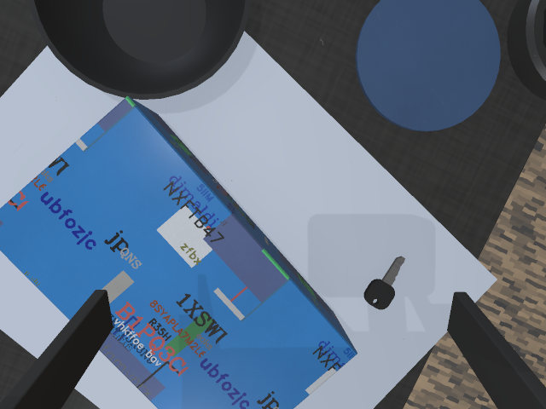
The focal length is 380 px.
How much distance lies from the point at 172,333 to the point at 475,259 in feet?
0.686

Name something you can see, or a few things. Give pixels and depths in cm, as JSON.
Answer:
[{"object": "bowl", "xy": [142, 42], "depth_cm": 23.6}, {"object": "coaster", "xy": [427, 60], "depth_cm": 24.8}, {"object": "box", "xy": [171, 271], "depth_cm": 19.2}, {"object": "key", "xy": [383, 286], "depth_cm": 26.0}]

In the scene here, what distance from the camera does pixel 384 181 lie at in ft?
0.843

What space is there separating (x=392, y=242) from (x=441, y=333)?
0.251ft

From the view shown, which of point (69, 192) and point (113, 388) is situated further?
point (113, 388)

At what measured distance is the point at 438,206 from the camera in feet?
0.857

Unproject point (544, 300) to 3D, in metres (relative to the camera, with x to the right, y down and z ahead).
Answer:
(0.846, 0.299, 1.176)

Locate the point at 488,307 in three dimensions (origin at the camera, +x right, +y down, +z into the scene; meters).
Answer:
(0.666, 0.318, 1.166)

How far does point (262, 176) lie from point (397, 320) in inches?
5.48

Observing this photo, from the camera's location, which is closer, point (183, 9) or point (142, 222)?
point (142, 222)

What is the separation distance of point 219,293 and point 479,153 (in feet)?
0.653

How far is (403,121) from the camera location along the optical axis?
0.251 meters

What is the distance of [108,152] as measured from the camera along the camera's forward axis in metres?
0.184

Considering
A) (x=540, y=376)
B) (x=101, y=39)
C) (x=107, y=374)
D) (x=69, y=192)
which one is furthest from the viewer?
(x=540, y=376)

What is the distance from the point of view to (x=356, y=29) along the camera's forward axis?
0.247 meters

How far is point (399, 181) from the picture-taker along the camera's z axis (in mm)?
258

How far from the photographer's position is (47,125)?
0.790 ft

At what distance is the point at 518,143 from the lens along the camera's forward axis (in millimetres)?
261
